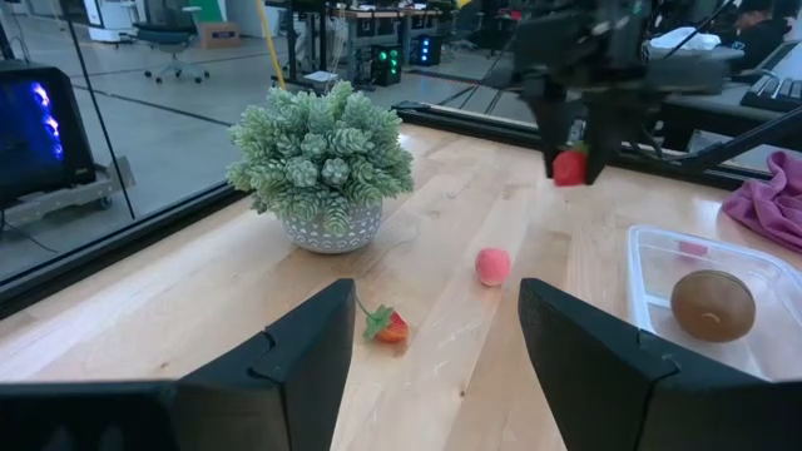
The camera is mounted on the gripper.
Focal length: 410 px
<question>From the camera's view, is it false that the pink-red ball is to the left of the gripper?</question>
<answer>Yes</answer>
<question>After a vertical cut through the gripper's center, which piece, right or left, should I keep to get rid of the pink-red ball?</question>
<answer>Left</answer>
